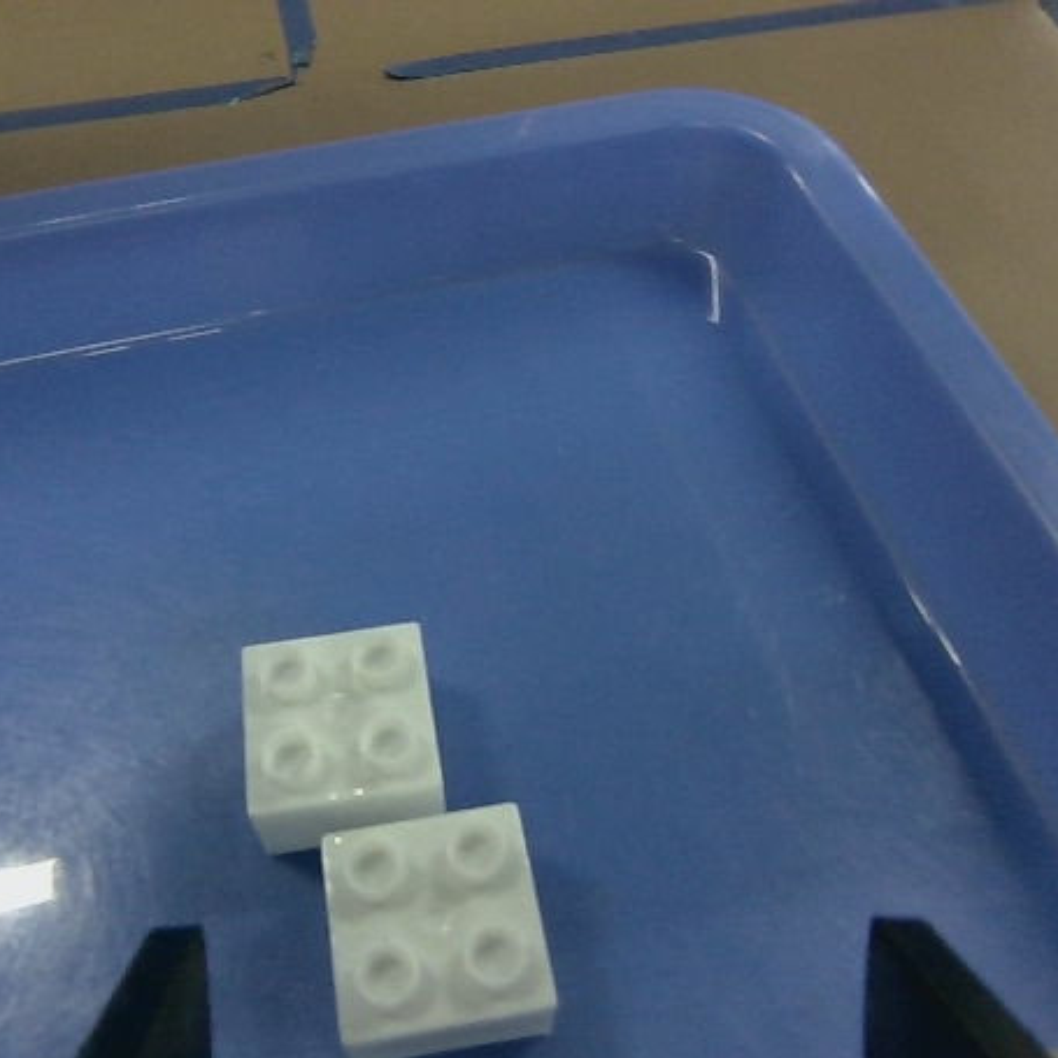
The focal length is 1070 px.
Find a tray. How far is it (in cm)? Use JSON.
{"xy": [598, 389], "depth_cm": 25.1}
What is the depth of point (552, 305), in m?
0.267
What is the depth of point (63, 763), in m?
0.200
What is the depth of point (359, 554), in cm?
22.6
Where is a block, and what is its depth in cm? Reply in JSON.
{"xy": [433, 908], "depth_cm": 16.5}
